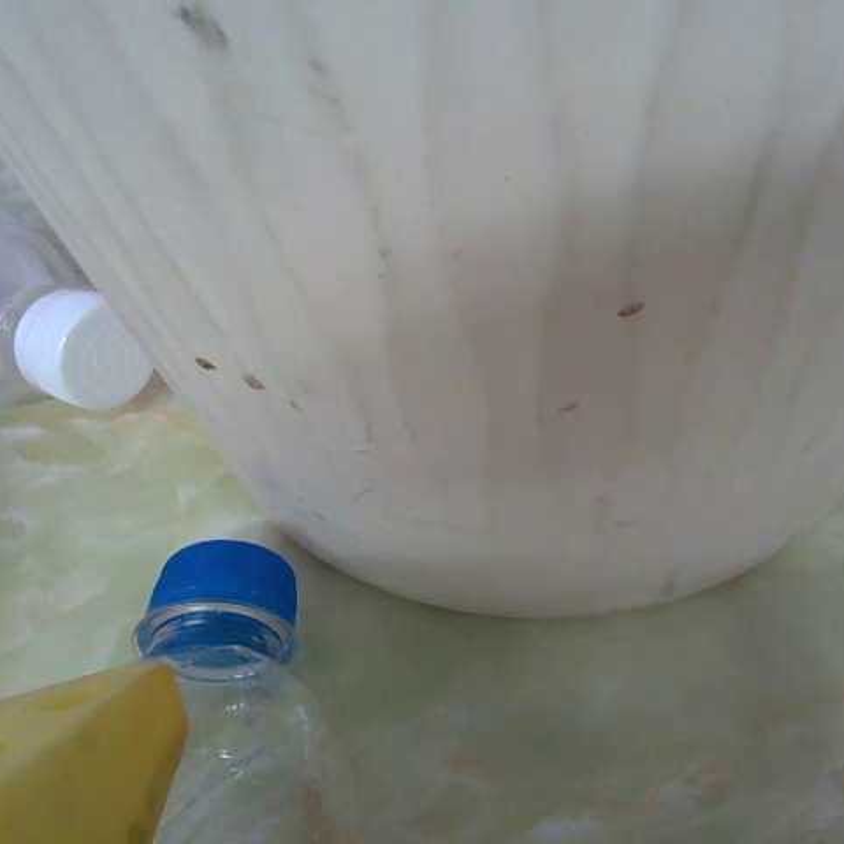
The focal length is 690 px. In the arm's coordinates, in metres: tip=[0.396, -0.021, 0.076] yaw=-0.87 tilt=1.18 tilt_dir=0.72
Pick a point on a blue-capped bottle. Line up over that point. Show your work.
Blue-capped bottle: pixel (220, 614)
Where the gripper would land: (538, 813)
Gap right in the image ~ -0.063 m
Gap up in the image ~ 0.031 m
Image right, in the arm's axes = (cos(yaw), sin(yaw)) = (cos(-0.87), sin(-0.87)) = (0.645, -0.764)
Image up, in the arm's axes = (-sin(yaw), cos(yaw)) = (0.764, 0.645)
Move = gap right * image right + gap up * image up = -0.063 * (0.645, -0.764) + 0.031 * (0.764, 0.645) = (-0.017, 0.068) m
Target = tip + move = (0.396, -0.021) + (-0.017, 0.068) = (0.379, 0.047) m
Distance to move = sqrt((-0.017)**2 + 0.068**2) = 0.070 m
Lined up already (within 0.02 m)? 0.070 >= 0.02, so no
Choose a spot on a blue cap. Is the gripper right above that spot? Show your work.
Blue cap: pixel (217, 570)
Where the gripper would land: (538, 813)
Gap right in the image ~ -0.065 m
Gap up in the image ~ 0.039 m
Image right, in the arm's axes = (cos(yaw), sin(yaw)) = (cos(-0.87), sin(-0.87)) = (0.645, -0.764)
Image up, in the arm's axes = (-sin(yaw), cos(yaw)) = (0.764, 0.645)
Move = gap right * image right + gap up * image up = -0.065 * (0.645, -0.764) + 0.039 * (0.764, 0.645) = (-0.012, 0.075) m
Target = tip + move = (0.396, -0.021) + (-0.012, 0.075) = (0.384, 0.054) m
Distance to move = sqrt((-0.012)**2 + 0.075**2) = 0.076 m
Lined up (within 0.02 m)? 0.076 >= 0.02, so no
